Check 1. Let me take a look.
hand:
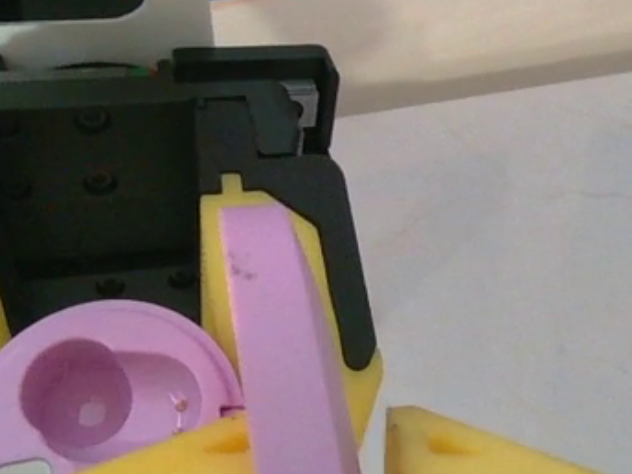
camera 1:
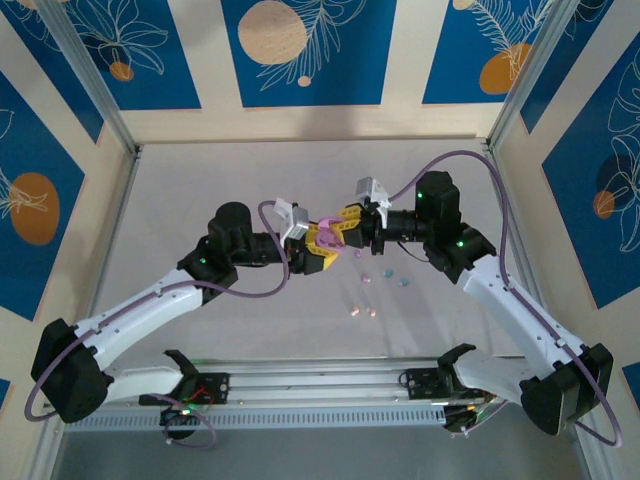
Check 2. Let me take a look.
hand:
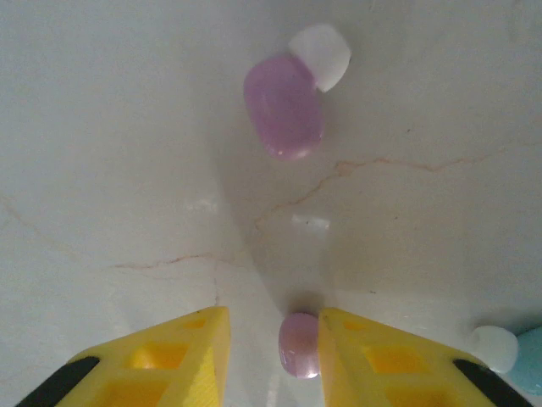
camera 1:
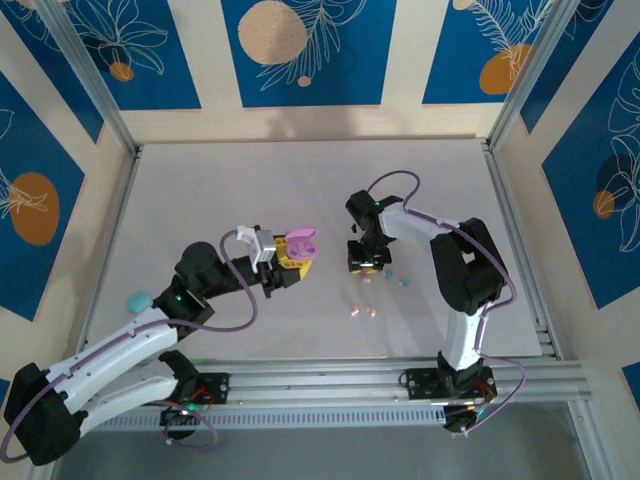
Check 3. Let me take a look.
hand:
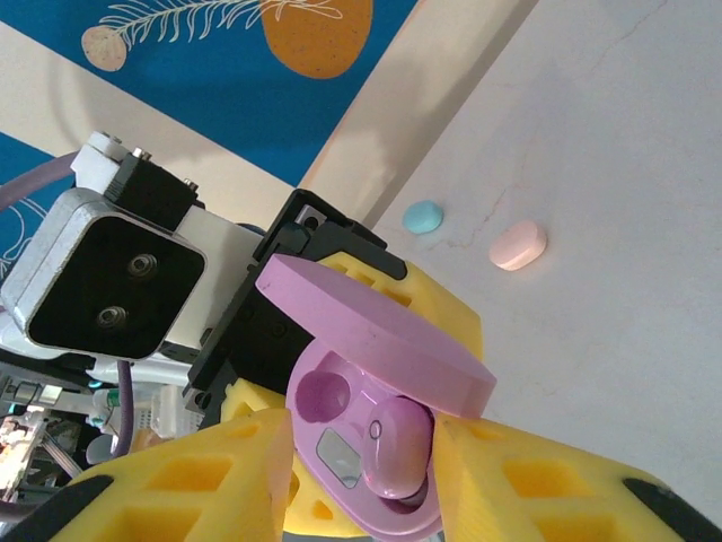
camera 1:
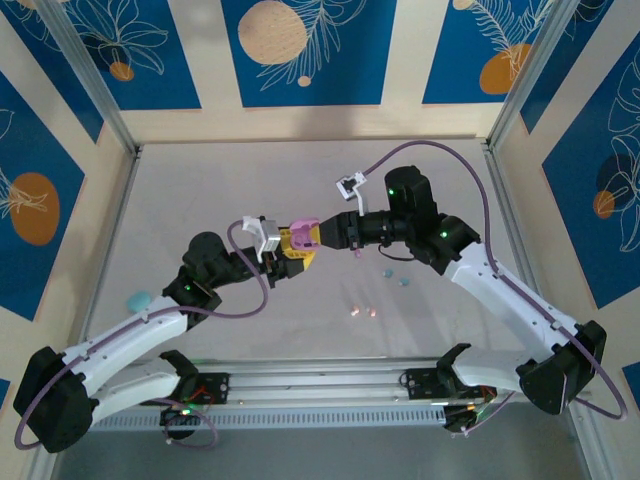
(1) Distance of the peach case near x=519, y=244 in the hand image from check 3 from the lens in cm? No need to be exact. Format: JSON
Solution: {"estimate_cm": 45}
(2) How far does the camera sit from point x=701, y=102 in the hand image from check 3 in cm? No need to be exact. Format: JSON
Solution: {"estimate_cm": 39}
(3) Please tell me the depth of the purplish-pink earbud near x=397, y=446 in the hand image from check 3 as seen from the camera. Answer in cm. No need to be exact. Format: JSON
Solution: {"estimate_cm": 9}
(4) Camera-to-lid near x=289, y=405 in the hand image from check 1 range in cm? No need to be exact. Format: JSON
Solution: {"estimate_cm": 7}
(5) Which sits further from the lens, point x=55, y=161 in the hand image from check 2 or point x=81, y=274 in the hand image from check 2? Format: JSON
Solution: {"estimate": "point x=81, y=274 in the hand image from check 2"}
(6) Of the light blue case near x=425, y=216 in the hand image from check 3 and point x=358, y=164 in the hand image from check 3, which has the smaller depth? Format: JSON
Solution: {"estimate": "light blue case near x=425, y=216 in the hand image from check 3"}
